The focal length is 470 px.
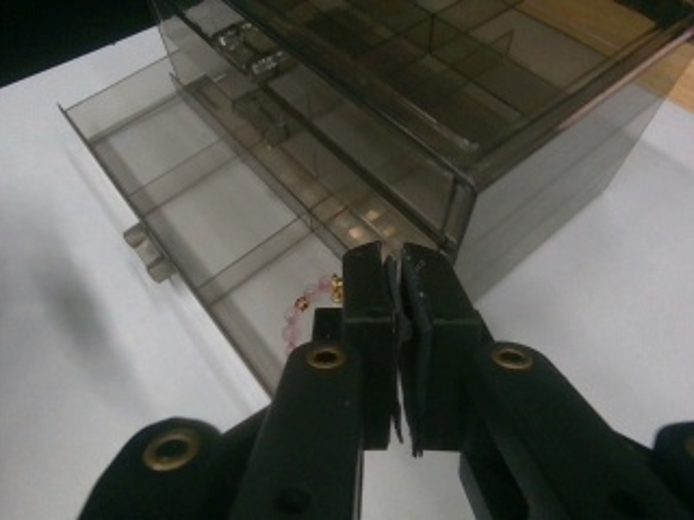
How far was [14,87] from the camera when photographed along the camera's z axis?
32.0 cm

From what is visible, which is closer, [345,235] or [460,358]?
[460,358]

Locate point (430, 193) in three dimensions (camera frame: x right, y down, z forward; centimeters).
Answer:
(2.6, -2.1, 14.7)

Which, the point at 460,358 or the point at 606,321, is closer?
the point at 460,358

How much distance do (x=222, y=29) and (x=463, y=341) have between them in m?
0.189

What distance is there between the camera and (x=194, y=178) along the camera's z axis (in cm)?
26.3

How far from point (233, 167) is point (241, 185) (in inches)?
0.57

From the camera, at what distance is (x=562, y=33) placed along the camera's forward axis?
0.212 metres

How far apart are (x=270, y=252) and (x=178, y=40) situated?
0.428ft

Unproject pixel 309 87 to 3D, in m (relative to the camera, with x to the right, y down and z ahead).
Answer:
(-0.014, -0.063, 0.172)

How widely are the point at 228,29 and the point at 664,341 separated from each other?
9.16 inches

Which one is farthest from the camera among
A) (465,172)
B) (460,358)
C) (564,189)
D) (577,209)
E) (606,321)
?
(577,209)

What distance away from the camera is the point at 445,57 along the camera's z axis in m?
0.221

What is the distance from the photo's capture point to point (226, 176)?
26.9cm

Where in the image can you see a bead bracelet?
(311, 304)

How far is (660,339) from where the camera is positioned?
0.210 meters

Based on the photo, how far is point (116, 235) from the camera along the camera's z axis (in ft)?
0.825

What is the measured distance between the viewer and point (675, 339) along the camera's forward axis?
0.210 metres
